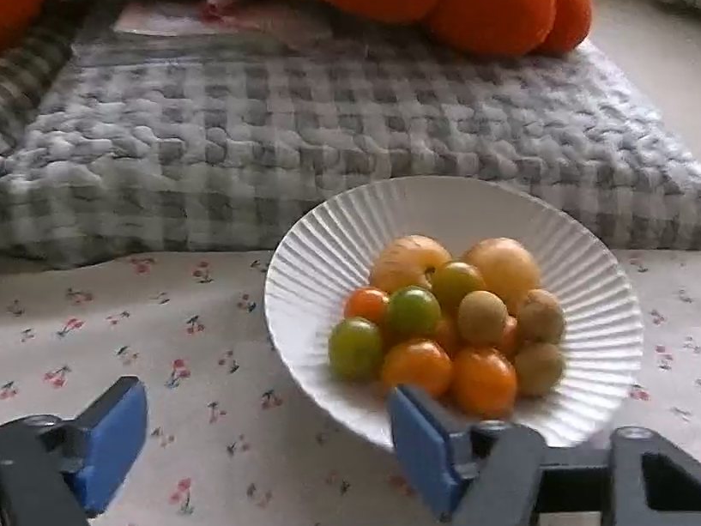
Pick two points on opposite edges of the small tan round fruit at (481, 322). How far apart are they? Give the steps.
Real size ≈ 2.7 cm
Edge pixels: (481, 291), (481, 346)
Size in the image = 346 - 291 = 55 px
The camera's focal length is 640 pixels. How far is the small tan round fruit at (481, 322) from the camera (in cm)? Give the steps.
Distance from the camera = focal length · real size / size in the image = 640 · 2.7 / 55 = 31.4 cm
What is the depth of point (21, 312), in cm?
39.2
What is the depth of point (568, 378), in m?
0.307
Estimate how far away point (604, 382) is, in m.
0.291
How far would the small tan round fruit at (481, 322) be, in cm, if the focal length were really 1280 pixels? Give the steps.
Distance from the camera = focal length · real size / size in the image = 1280 · 2.7 / 55 = 62.8 cm
